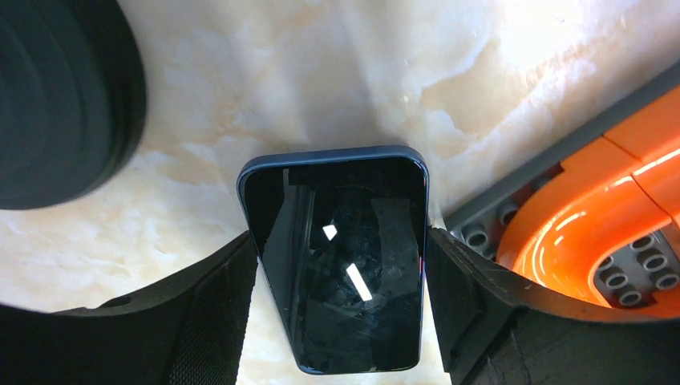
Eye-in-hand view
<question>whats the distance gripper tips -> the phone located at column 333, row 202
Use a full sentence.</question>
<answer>The distance separating the phone located at column 333, row 202 from the fingertips is 21 mm.</answer>
